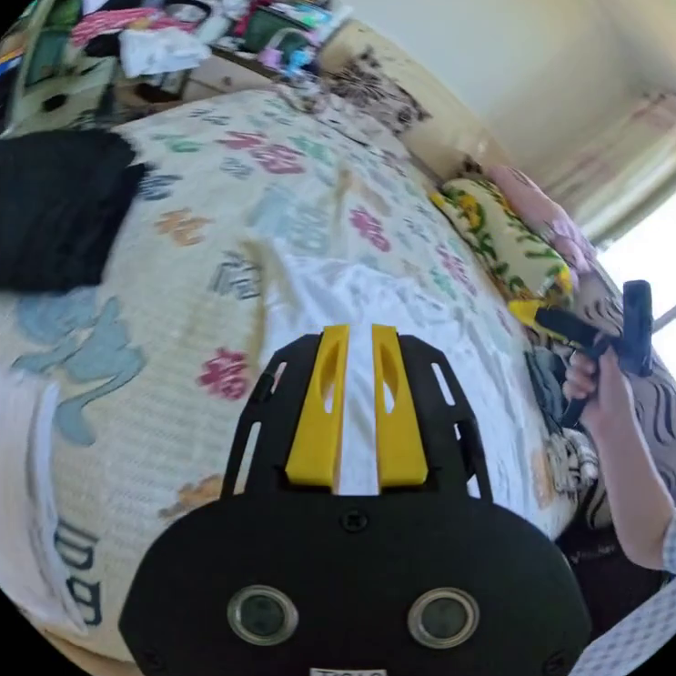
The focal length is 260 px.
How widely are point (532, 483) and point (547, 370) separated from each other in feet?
1.53

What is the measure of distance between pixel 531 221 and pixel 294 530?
144.7 cm

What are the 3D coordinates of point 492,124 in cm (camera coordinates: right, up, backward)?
(112.4, 158.7, -125.3)

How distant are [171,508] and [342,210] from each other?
0.56 m

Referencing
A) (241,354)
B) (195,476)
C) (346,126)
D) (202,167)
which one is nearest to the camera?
(195,476)

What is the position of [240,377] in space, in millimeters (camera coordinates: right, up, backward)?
(-95, -38, -240)

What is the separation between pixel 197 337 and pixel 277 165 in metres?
0.43

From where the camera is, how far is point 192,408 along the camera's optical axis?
0.20 m

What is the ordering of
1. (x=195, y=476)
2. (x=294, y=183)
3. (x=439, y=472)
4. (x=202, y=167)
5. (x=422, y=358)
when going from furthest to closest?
(x=294, y=183)
(x=202, y=167)
(x=195, y=476)
(x=422, y=358)
(x=439, y=472)

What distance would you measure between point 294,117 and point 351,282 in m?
0.78

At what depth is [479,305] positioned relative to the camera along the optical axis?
0.72 metres

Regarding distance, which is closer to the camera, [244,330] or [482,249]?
[244,330]

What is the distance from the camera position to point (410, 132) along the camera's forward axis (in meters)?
1.31

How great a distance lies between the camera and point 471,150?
1.38 m

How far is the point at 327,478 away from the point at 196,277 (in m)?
0.27

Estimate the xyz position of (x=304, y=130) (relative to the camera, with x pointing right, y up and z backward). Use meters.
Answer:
(-0.127, 0.678, -0.673)

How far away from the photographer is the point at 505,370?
0.61 m

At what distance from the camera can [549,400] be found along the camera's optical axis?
0.67m

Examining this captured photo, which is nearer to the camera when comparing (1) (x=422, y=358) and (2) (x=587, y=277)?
(1) (x=422, y=358)

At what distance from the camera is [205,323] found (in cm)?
24.0

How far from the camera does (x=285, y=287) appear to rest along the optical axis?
1.050 feet

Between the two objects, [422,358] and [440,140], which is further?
[440,140]

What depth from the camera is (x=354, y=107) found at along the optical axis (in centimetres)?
102.6
